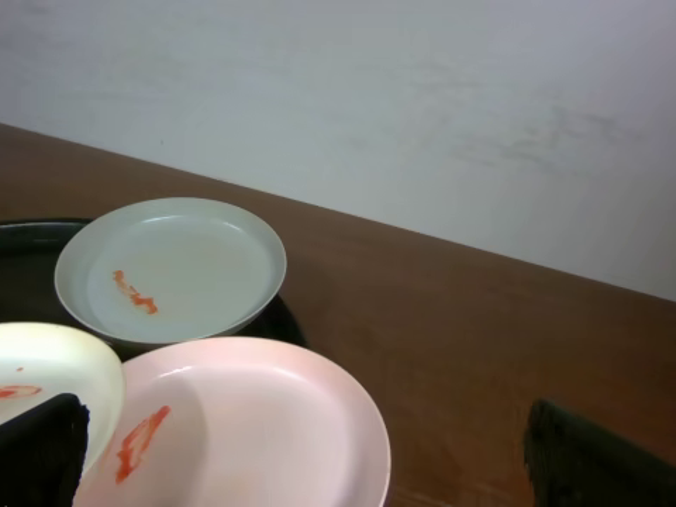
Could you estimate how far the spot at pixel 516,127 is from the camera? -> 554 mm
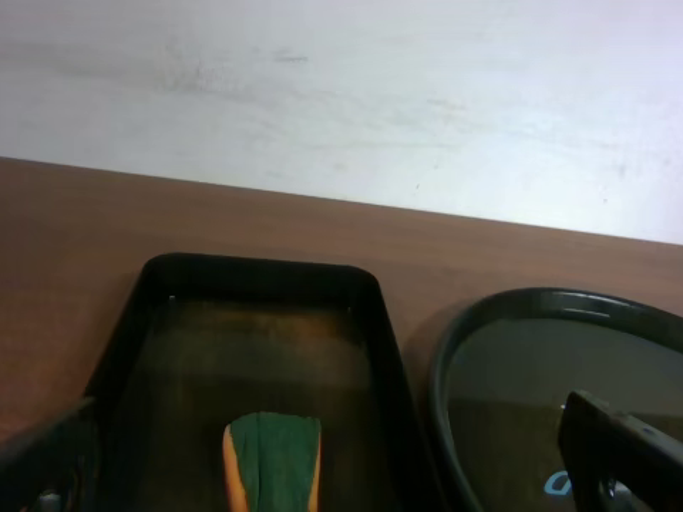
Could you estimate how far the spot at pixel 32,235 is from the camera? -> 448 mm
